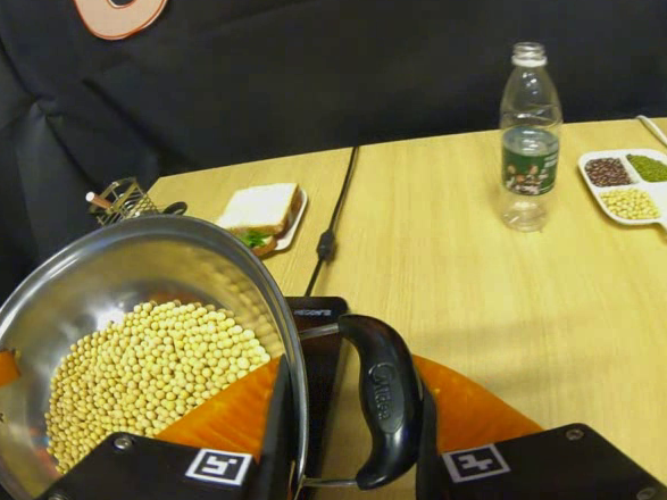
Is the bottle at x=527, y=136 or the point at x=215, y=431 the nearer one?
the point at x=215, y=431
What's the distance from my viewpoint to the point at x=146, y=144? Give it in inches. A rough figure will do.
approx. 30 inches
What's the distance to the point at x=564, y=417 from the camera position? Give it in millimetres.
approx. 211 millimetres
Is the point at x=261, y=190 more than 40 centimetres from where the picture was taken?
yes
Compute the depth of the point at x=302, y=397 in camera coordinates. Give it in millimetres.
approx. 114 millimetres
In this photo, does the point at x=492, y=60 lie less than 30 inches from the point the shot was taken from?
yes
